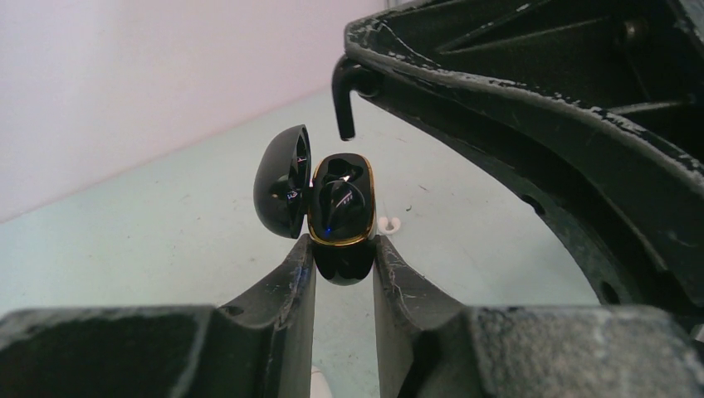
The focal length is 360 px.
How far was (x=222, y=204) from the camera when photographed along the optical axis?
52.4 cm

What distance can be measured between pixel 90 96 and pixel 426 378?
0.71 metres

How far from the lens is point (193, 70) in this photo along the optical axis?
656mm

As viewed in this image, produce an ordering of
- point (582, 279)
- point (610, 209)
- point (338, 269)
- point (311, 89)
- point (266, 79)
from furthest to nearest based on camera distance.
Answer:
1. point (311, 89)
2. point (266, 79)
3. point (582, 279)
4. point (338, 269)
5. point (610, 209)

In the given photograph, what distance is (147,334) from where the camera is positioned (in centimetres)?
3.3

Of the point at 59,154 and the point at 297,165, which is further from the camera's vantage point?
the point at 59,154

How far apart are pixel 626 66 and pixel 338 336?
0.30 m

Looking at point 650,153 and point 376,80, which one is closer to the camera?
point 650,153

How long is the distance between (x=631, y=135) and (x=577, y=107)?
1.2 centimetres

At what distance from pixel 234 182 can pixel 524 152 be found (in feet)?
1.73

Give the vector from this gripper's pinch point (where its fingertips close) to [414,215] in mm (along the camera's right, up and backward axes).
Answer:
(78, -3, -297)

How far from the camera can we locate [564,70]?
92 mm

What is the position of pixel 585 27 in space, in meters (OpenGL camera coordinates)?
(0.062, 0.046, -0.095)

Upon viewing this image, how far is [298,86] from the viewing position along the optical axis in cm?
80.2

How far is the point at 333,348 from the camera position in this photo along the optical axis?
1.054ft

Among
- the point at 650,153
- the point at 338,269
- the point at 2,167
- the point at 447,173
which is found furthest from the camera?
the point at 2,167

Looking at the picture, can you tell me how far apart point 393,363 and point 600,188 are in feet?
0.20

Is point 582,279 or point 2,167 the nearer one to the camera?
point 582,279

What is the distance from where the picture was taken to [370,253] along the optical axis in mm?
121

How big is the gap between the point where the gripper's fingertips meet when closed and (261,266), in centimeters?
29.1

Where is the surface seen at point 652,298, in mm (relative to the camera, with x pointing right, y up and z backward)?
(70, -23, -83)

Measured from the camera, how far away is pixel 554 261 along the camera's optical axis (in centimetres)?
36.3

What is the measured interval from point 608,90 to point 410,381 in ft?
0.27

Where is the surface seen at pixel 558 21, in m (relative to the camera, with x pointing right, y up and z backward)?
(0.056, 0.049, -0.097)

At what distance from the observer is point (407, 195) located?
48.0 cm

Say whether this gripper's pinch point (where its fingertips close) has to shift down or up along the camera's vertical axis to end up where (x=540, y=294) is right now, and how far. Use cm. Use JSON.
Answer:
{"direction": "down", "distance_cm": 7.2}

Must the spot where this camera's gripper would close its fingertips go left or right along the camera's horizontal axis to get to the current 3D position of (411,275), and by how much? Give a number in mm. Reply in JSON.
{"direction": "right", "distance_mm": 18}
